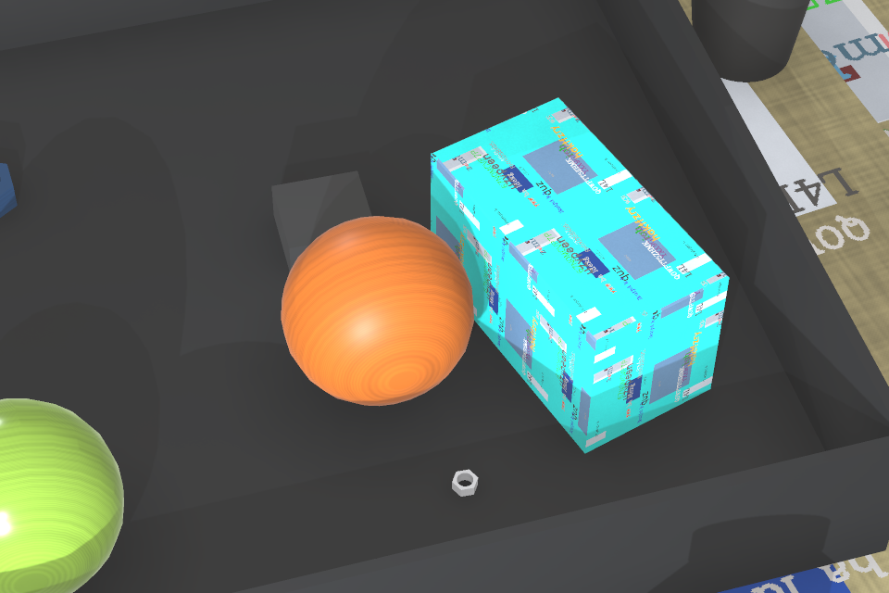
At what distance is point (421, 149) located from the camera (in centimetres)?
101.6

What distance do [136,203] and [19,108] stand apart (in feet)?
0.290

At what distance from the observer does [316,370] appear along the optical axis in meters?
0.875

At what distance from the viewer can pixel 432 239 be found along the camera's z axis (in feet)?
2.893

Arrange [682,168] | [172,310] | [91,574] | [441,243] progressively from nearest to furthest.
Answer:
1. [91,574]
2. [441,243]
3. [172,310]
4. [682,168]

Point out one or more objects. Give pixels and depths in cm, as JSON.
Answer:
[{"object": "box", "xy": [578, 272], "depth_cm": 86.6}]

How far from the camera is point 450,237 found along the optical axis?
36.63 inches

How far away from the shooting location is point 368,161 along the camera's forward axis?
1.010 m

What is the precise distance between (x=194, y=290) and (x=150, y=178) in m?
0.074

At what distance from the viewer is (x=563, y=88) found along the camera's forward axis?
1044 mm

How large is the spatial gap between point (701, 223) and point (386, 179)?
0.149 metres

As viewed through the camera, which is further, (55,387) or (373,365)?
(55,387)

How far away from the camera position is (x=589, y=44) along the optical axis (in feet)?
3.496

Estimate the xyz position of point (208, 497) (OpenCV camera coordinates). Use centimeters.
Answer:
(-9.8, 8.3, 88.3)

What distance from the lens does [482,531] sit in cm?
87.3

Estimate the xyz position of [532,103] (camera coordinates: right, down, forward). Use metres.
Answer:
(0.043, -0.094, 1.037)

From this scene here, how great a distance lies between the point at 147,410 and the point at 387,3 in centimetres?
28.1

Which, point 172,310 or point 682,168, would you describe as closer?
point 172,310
